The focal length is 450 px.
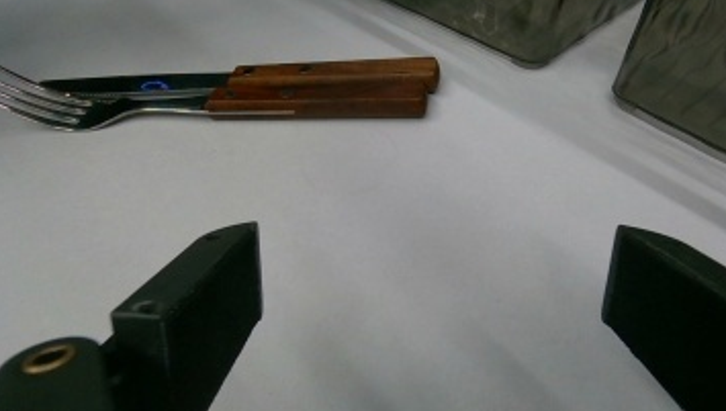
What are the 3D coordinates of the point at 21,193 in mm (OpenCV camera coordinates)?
(-142, -5, 192)

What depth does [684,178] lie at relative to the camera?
0.506 ft

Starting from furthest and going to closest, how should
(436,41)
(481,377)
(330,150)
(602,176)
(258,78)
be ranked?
1. (436,41)
2. (258,78)
3. (330,150)
4. (602,176)
5. (481,377)

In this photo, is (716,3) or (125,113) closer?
(716,3)

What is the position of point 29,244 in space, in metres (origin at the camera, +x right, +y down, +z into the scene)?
(-0.125, 0.015, 0.173)

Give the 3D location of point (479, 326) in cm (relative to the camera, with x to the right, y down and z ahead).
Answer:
(3.5, 3.6, 12.9)

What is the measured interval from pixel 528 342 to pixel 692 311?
68 millimetres

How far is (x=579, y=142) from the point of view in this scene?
0.564 feet

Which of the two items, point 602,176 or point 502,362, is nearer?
point 502,362

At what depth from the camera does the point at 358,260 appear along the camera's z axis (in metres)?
0.150

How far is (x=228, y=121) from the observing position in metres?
0.206

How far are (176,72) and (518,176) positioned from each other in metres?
0.182

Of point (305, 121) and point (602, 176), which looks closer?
point (602, 176)

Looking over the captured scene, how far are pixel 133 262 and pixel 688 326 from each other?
0.532 ft

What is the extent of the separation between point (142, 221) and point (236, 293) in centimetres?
10.8

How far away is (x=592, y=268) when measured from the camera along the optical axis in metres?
0.136

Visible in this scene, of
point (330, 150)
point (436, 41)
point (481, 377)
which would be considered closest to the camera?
point (481, 377)

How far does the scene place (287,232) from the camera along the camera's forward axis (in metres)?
0.161

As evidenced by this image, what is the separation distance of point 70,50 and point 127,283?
18.6 cm

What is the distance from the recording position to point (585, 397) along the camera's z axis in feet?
0.370

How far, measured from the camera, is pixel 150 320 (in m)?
0.063

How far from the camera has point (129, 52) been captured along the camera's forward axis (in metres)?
0.258
